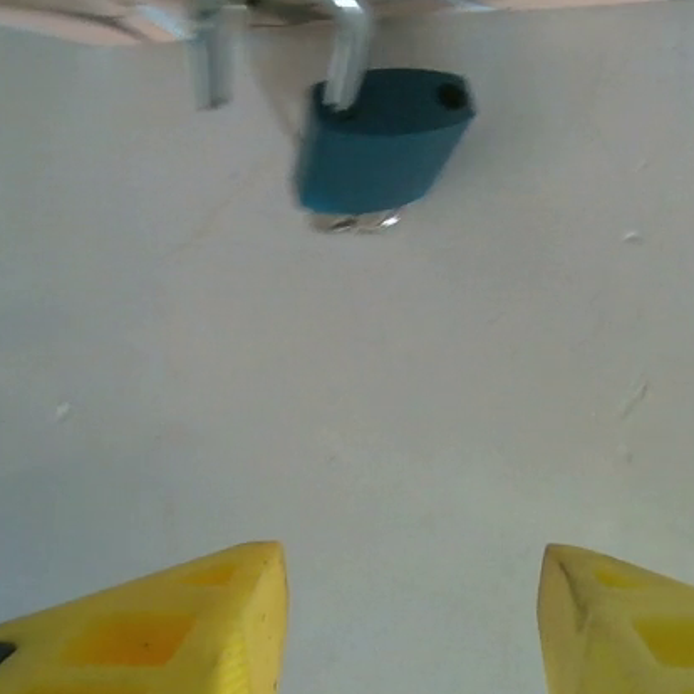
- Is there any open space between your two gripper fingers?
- Yes, your two fingers are apart with a gap between them.
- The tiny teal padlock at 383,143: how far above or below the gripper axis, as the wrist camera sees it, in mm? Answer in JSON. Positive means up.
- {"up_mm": 55}
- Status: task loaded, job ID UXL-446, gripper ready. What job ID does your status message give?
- The job ID is UXL-446.
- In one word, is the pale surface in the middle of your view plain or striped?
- Plain
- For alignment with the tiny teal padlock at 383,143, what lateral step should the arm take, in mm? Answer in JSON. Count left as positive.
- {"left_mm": 5}
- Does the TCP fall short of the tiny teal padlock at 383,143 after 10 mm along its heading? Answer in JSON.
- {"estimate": true}
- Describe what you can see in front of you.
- A pale grey-white surface with a few small marks fills most of the view. Near the top is a teal padlock-like object with a metal shackle, slightly blurred. Two yellow gripper fingers reach in from the lower corners.
